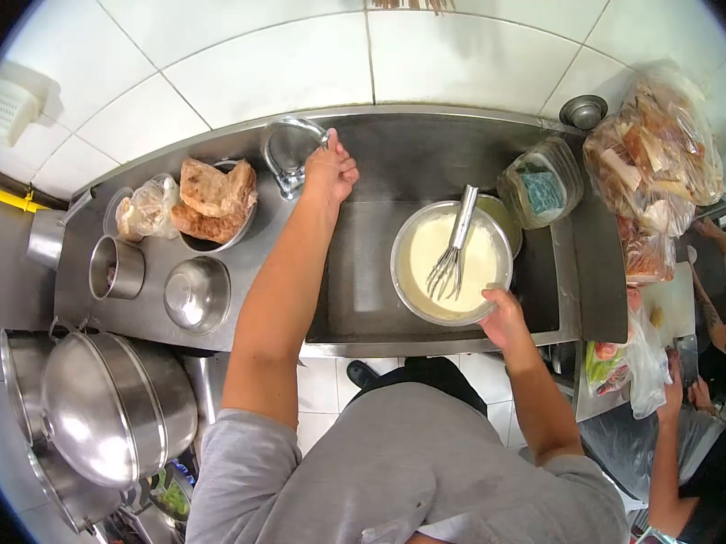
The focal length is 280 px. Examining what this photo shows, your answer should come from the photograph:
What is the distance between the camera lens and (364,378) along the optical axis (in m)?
1.230

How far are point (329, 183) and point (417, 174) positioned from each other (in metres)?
0.335

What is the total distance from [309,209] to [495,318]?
314mm

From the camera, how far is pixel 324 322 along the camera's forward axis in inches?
27.67

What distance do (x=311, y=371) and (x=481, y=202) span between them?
1052mm

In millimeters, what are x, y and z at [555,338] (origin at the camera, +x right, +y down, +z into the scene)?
(382, 131, 448)

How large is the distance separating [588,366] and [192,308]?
0.794 metres

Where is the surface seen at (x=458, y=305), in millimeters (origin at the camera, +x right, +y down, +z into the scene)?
(155, 54, 434)

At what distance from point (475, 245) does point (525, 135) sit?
23.9 cm

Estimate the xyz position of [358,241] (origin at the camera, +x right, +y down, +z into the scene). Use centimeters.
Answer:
(-1.3, -8.2, 73.8)

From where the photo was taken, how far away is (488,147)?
477 millimetres

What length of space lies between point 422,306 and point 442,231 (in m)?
0.128

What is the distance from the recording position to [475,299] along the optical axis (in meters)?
0.428

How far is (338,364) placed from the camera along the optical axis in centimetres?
131.4

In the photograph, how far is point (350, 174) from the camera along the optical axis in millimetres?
394

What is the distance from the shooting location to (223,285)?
502 millimetres

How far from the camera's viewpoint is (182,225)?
0.442 m

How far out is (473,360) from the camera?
117.3cm
